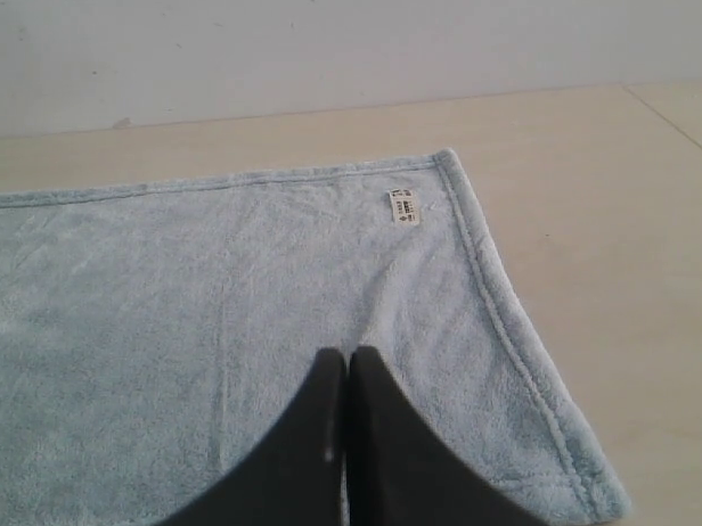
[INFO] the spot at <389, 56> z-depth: 0.613 metres.
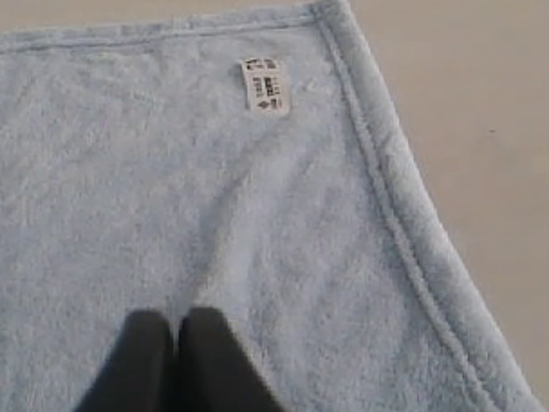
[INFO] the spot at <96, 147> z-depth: 0.431 metres.
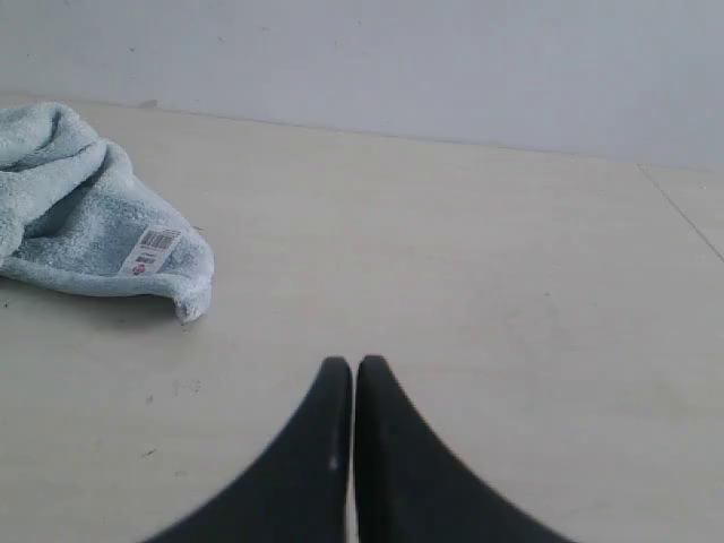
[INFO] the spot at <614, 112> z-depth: 0.641 metres.
